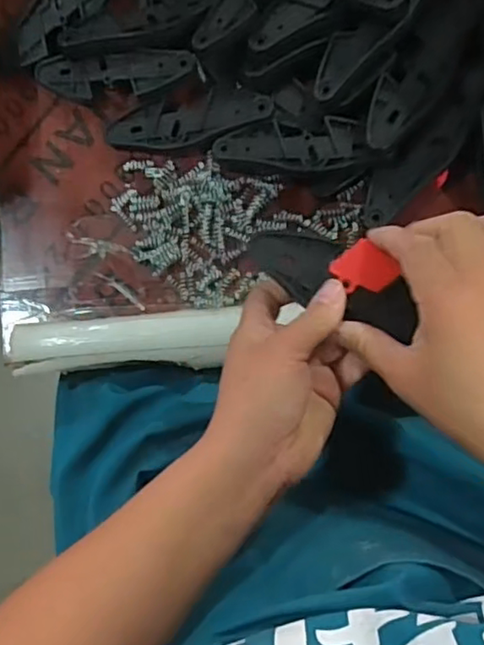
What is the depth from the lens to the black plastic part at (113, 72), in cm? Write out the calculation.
Edge pixels: (34, 78), (195, 65)
True span across the line of sight ≈ 12.1 cm
Span in the image = √((195 - 34)² + (78 - 65)²) = 162 px
Focal length ≈ 600 px
Distance from the camera = focal length · true span / span in the image = 600 · 12.1 / 162 = 44.8 cm
